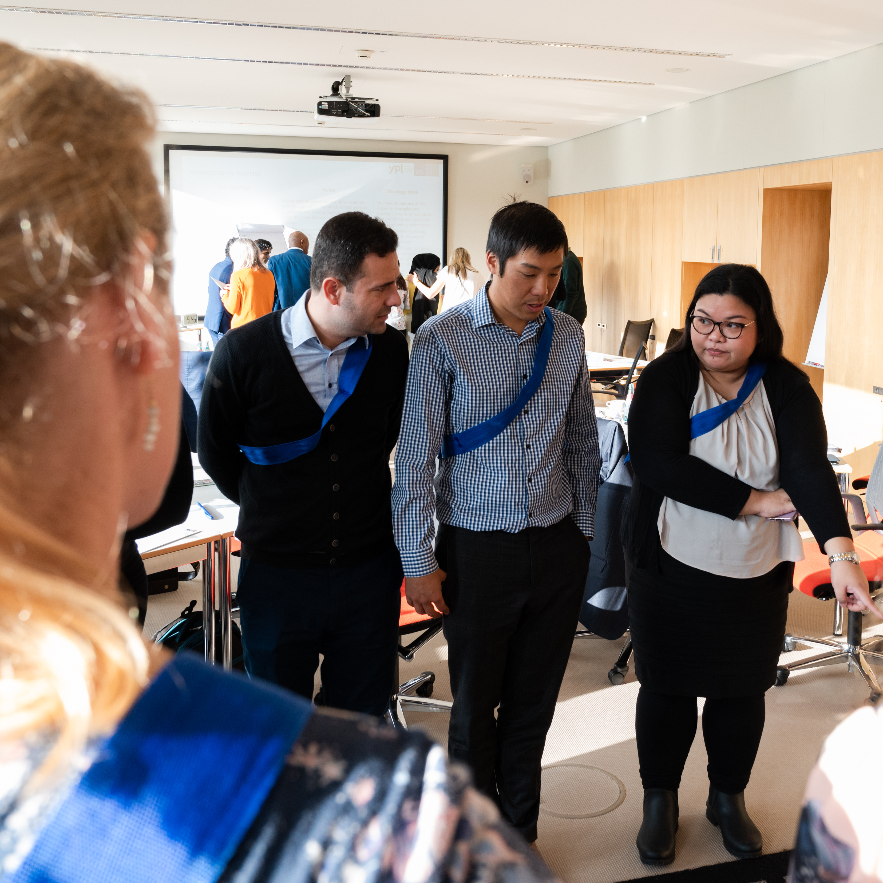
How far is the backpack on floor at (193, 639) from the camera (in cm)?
317.2
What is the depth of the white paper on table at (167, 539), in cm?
270.9
